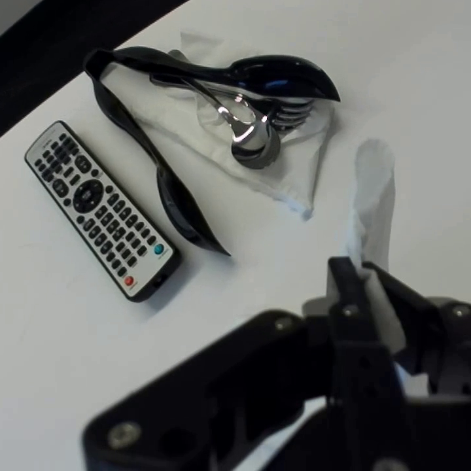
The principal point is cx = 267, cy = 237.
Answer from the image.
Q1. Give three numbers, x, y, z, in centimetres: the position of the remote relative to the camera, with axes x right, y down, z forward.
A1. (-10.0, 1.1, 36.0)

